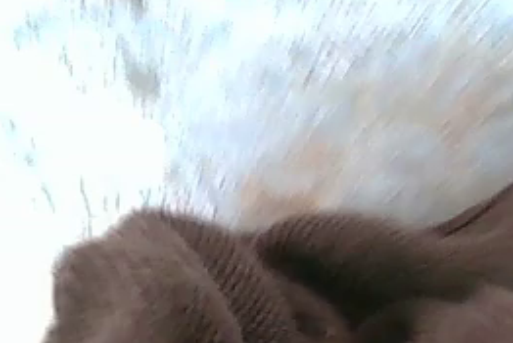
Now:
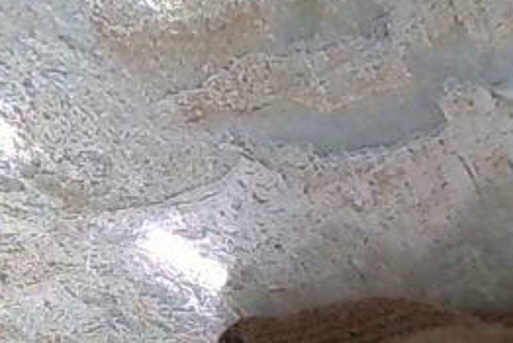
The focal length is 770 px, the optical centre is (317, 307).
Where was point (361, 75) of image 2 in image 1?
out of view
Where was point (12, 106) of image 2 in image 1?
out of view
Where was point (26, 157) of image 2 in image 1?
out of view
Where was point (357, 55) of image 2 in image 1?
out of view
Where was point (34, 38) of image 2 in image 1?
out of view
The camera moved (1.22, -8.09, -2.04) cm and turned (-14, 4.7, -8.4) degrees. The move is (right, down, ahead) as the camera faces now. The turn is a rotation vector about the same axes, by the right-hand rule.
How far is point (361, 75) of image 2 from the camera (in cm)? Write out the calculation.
Same point in image 1: out of view, so can't triangulate
Depth by eye: about 8.2 cm
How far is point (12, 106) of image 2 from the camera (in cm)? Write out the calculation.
Same point in image 1: out of view, so can't triangulate
Depth by eye: about 8.7 cm
